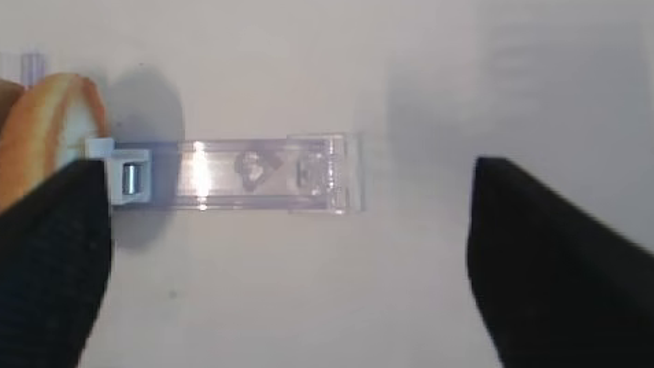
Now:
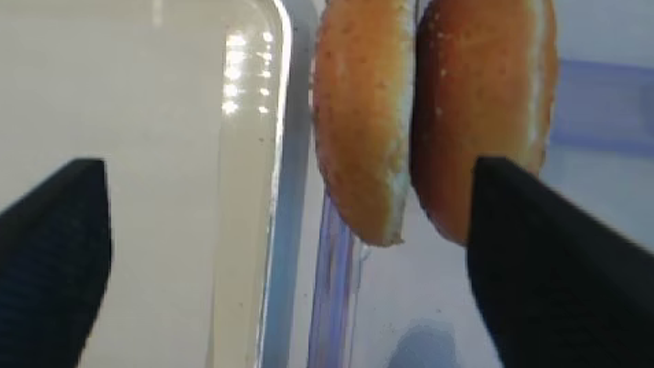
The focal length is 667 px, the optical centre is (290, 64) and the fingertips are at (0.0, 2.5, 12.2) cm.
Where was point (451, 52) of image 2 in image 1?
out of view
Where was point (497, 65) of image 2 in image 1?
[8, 157]
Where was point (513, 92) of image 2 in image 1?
[18, 175]
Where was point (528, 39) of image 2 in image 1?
[31, 137]
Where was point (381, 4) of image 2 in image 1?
out of view
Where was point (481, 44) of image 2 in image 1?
[7, 143]
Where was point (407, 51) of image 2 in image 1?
out of view
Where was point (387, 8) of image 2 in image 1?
out of view
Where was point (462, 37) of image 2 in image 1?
[0, 139]
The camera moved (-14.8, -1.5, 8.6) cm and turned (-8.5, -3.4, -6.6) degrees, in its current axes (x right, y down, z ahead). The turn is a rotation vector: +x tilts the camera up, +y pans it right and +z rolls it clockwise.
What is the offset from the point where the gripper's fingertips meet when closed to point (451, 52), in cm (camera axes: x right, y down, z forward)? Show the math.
Match in image 1: out of view, so can't triangulate
Depth by eye ≈ 18.9 cm
Right of the camera = (x - centre x) × depth / focal length = (451 - 290) × 18.9 / 667 = 4.6 cm
Down from the camera = (y - centre y) × depth / focal length = (52 - 64) × 18.9 / 667 = -0.3 cm
From the fingertips = (right, down, depth) - fingertips = (4.6, -0.3, 18.9) - (0.0, 2.5, 12.2) = (4.6, -2.8, 6.7) cm
Between the fingers? no
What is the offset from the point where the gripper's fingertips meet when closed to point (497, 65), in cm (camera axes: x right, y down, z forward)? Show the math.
Match in image 1: (8, 157)
Lens distortion: small
Corrected for the turn = (8, 157) rotated by (8.5, 3.4, 6.6) degrees = (52, 27)
Shift in x = 52 - 497 = -445 px
Pixels from centre = 52 - 290 = -238 px
Depth = (focal length × move right - pixels from centre × move ahead) / shift = (667 × (-14.8) - (-238) × 8.6) / (-445) = (-9871.6 - (-2046.8)) / (-445) = -7824.8 / (-445) = 17.6 cm
Right of the camera = (x - centre x) × depth / focal length = (497 - 290) × 17.6 / 667 = 5.5 cm
Down from the camera = (y - centre y) × depth / focal length = (65 - 64) × 17.6 / 667 = 0.0 cm
From the fingertips = (right, down, depth) - fingertips = (5.5, 0.0, 17.6) - (0.0, 2.5, 12.2) = (5.5, -2.5, 5.4) cm
Between the fingers? no
